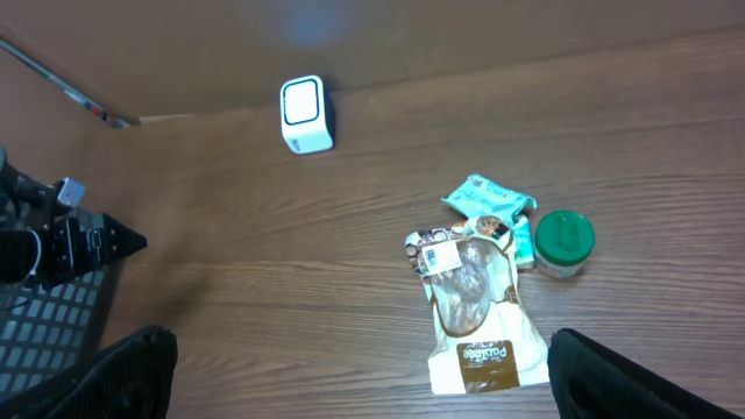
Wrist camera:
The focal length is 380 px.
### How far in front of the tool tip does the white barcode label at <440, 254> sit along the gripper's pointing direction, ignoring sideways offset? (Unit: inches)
14.8

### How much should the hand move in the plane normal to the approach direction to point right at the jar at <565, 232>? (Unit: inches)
9.2 right; 5.7 down

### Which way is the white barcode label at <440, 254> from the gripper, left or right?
right

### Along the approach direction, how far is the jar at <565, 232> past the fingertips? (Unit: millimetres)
331

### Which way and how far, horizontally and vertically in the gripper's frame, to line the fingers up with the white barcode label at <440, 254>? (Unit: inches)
3.8 right; 8.0 down

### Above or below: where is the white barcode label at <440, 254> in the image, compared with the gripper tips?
above

